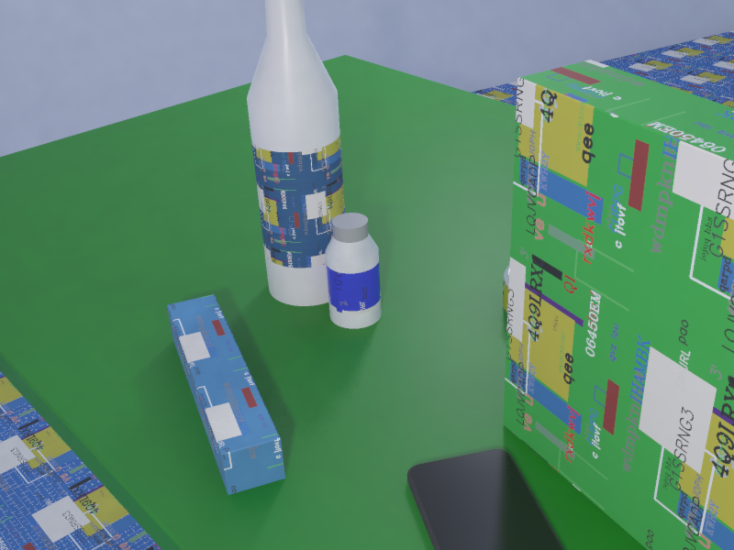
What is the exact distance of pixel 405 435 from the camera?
65.5 centimetres

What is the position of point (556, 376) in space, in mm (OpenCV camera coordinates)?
(123, 66, 582)

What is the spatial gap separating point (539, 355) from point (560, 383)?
0.91 inches

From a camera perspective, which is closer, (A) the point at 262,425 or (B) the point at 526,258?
(B) the point at 526,258

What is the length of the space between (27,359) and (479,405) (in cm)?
38.2

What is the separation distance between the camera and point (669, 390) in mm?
493

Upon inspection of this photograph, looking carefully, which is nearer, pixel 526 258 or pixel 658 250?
pixel 658 250

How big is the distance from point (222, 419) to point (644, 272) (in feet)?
0.99

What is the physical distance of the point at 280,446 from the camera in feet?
1.99

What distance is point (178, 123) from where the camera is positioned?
1.24 metres

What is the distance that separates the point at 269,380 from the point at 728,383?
37.4 centimetres

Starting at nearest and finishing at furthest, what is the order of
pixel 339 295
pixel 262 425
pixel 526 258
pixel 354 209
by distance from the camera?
pixel 526 258 < pixel 262 425 < pixel 339 295 < pixel 354 209

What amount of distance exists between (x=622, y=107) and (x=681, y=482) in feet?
0.70

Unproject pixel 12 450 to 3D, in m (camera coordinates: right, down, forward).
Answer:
(-0.796, 0.394, 2.013)

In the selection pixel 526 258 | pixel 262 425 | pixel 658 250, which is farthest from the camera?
pixel 262 425

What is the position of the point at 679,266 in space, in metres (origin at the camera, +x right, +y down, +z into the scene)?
(0.160, -0.004, 0.459)

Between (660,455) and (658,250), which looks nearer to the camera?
(658,250)

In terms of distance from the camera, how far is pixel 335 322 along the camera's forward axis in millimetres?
785

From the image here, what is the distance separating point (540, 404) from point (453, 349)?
14.7cm

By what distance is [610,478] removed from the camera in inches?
22.19

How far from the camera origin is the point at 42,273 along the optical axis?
887 mm

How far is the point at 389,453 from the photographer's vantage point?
639 millimetres

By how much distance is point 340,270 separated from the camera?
0.75 meters
